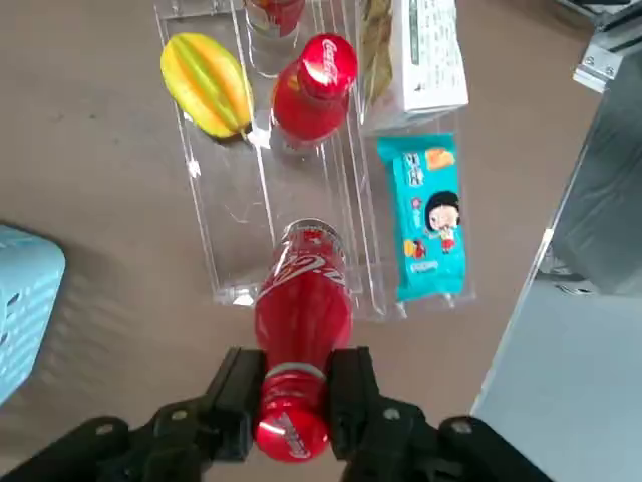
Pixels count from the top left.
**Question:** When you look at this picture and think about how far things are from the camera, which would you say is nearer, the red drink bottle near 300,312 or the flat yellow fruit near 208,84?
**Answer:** It's the red drink bottle.

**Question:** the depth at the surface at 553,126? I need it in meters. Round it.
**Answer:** I'd estimate 0.48 m.

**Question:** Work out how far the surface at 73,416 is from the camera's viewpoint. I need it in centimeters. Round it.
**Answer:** It's about 44 cm away.

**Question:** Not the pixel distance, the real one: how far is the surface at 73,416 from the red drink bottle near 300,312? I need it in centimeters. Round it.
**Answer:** About 44 cm, straight-line.

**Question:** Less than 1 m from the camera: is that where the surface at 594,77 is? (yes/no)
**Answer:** yes

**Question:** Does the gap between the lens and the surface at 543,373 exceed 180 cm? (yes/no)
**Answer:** no

